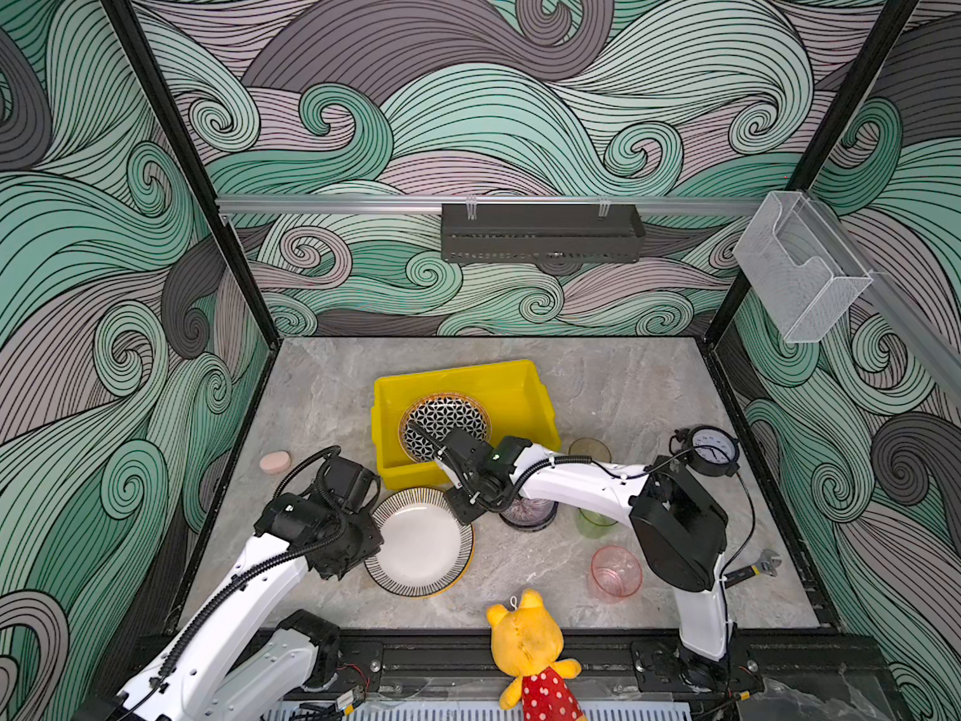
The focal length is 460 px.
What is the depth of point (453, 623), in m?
0.797
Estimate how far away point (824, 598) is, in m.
0.862
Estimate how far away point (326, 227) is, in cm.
103.3
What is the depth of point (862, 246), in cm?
79.6
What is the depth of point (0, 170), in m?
0.555
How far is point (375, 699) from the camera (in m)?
0.722
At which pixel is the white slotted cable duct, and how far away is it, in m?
(638, 717), 0.712 m
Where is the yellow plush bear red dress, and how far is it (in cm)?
(528, 642), 70.3 cm
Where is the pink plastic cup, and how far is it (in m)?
(614, 576), 0.837 m
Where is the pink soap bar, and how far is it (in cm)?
(268, 464), 97.9 cm
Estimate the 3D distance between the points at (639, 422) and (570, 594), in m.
0.425
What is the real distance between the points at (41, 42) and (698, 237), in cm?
117.5
